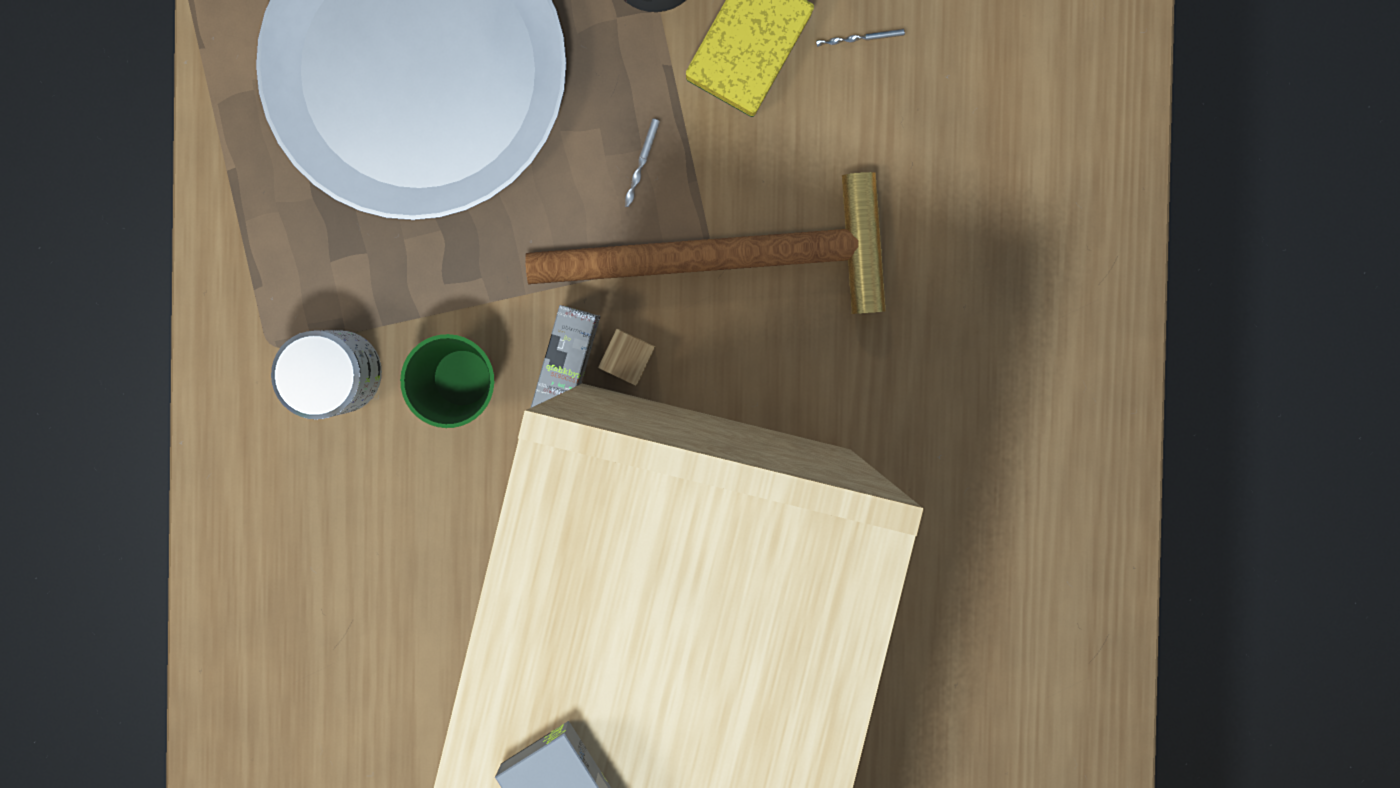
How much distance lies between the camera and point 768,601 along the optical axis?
3.861 ft

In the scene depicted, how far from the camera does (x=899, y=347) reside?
174.2 cm

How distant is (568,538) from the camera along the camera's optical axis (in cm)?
117.6

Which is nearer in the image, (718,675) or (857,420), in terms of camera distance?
(718,675)

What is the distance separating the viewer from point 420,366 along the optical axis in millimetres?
1680

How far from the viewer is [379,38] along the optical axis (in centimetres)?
172.9

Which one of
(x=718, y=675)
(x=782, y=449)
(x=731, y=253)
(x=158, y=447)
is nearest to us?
(x=718, y=675)

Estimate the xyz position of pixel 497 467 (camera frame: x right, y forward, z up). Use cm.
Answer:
(-16.2, 174.5, -5.9)

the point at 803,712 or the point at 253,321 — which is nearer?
the point at 803,712

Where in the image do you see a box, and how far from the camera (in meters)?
(566,353), 1.668 meters

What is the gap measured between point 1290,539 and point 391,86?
1.191 m

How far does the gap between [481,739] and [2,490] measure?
1.386 metres

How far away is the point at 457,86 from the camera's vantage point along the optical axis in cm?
173.1

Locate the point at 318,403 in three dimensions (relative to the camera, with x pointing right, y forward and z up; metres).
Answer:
(-0.284, 1.620, -0.007)

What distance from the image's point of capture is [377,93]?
1731mm

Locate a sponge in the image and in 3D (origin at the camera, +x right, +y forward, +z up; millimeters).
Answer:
[747, 50], at (37, 1694, 267)

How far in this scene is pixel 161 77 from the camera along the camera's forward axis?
7.829 ft

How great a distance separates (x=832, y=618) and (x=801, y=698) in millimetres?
47

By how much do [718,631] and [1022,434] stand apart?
62.6cm
